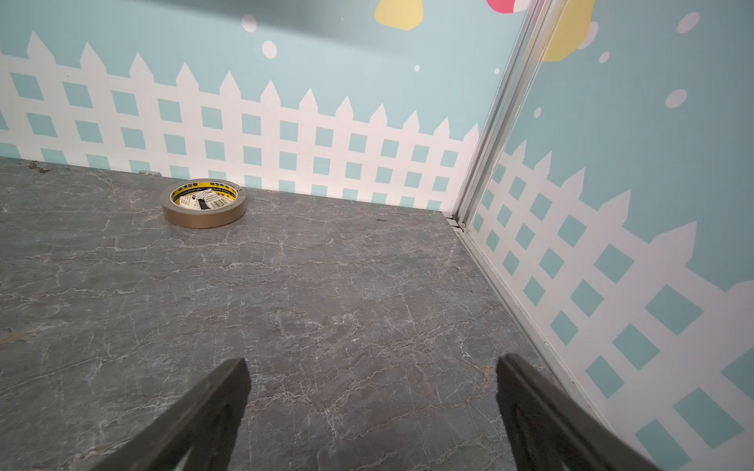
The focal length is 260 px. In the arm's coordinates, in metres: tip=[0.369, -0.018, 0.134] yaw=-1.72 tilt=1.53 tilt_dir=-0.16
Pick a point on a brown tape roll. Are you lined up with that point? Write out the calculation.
Brown tape roll: pixel (189, 218)
Going straight down, the gripper lands: below the picture
Error right in the picture ~ -0.219 m
Error up in the picture ~ 0.240 m
Picture right, in the arm's axes = (cos(yaw), sin(yaw)) = (cos(-1.72), sin(-1.72)) = (-0.149, -0.989)
Picture up, in the arm's axes = (-sin(yaw), cos(yaw)) = (0.989, -0.149)
Move = error right * picture right + error up * picture up = -0.219 * (-0.149, -0.989) + 0.240 * (0.989, -0.149) = (0.270, 0.181) m
New position = tip + move = (0.369, -0.018) + (0.270, 0.181) = (0.639, 0.163) m
Length of the move = sqrt(0.270**2 + 0.181**2) = 0.325 m
Lined up (within 0.02 m)? 0.325 >= 0.02, so no
